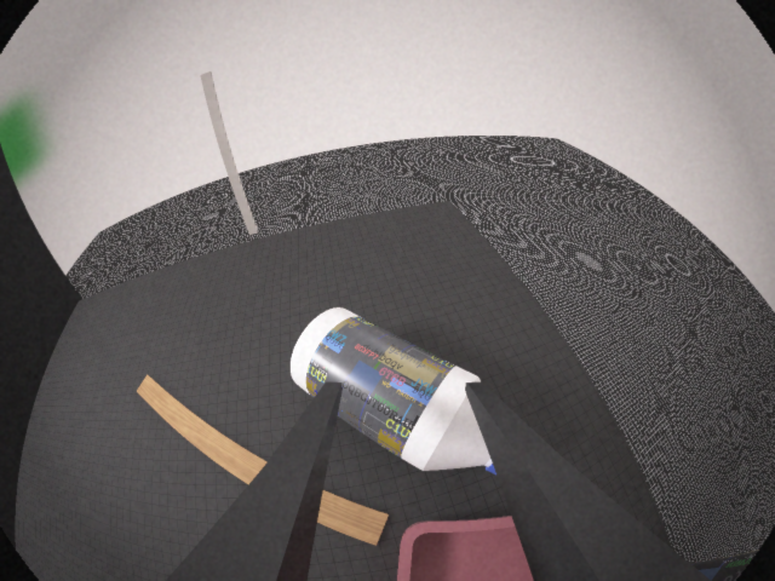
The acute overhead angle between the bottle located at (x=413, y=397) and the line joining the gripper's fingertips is 35 degrees.
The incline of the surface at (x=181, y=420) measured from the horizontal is 0 degrees.
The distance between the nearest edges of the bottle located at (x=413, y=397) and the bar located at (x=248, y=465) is 1.5 inches.
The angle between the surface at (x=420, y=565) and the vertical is 90 degrees.
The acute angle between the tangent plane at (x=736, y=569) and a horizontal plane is 90 degrees.
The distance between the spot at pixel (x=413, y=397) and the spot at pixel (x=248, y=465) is 5.4 inches.
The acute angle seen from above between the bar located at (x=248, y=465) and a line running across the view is 19 degrees.
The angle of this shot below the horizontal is 45 degrees.
